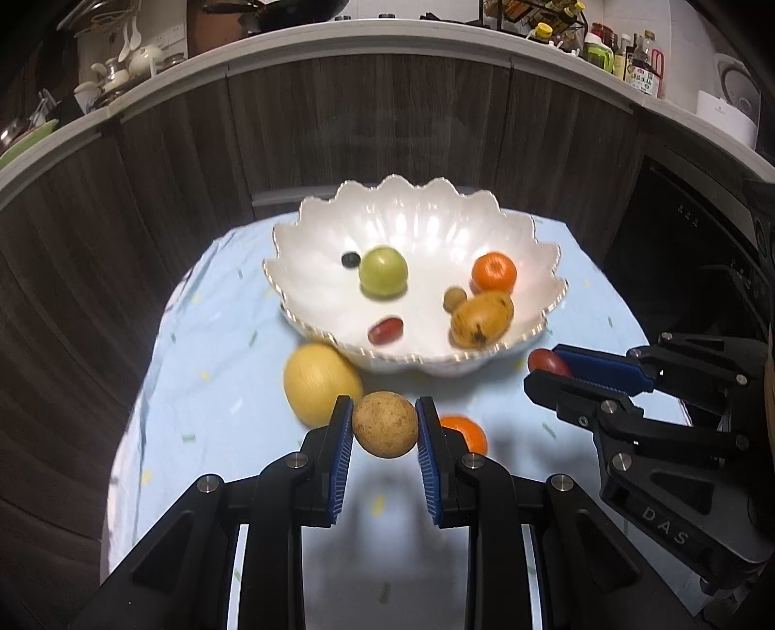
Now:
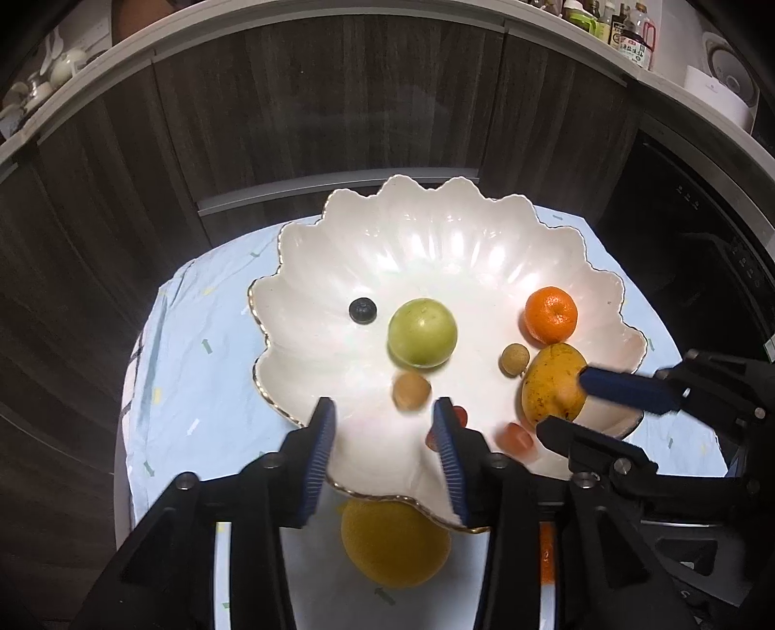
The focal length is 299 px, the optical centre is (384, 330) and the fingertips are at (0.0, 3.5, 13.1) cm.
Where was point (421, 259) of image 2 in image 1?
[404, 234]
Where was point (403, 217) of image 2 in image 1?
[395, 204]
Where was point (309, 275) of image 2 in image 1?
[318, 234]
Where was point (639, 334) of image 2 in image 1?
[561, 281]
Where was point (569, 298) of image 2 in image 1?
[510, 261]
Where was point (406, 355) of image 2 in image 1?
[369, 284]
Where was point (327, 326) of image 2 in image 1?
[324, 267]
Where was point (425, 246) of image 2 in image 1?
[409, 226]
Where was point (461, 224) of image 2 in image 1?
[438, 211]
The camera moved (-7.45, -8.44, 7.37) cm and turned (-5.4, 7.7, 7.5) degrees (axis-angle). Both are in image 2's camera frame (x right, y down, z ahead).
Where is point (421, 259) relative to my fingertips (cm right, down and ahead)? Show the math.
Match in image 1: (404, 234)
Lens distortion: small
Corrected for the turn = (404, 234) rotated by (5.4, -7.7, -7.5) degrees = (349, 202)
Shift in x = 349 - 421 = -72 px
Pixels from centre = 349 - 384 = -35 px
Depth = (focal length * move right - pixels from centre * move ahead) / shift = (299 * (-7.45) - (-35) * 7.37) / (-72) = (-2227.55 - (-257.95)) / (-72) = -1969.6 / (-72) = 27.4 cm
Right of the camera = (x - centre x) * depth / focal length = (421 - 384) * 27.4 / 299 = 3.4 cm
Down from the camera = (y - centre y) * depth / focal length = (259 - 330) * 27.4 / 299 = -6.5 cm
Offset = (right, down, depth) - fingertips = (3.4, -6.5, 27.4) - (0.0, 3.5, 13.1) = (3.4, -10.0, 14.3) cm
Between the fingers? no
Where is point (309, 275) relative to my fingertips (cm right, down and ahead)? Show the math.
Match in image 1: (318, 234)
Lens distortion: too large to triangulate
Estimated depth ≈ 21.9 cm
Right of the camera ≈ -5.7 cm
Down from the camera ≈ -4.1 cm
Offset = (right, down, depth) - fingertips = (-5.7, -4.1, 21.9) - (0.0, 3.5, 13.1) = (-5.7, -7.6, 8.8) cm
Between the fingers? no
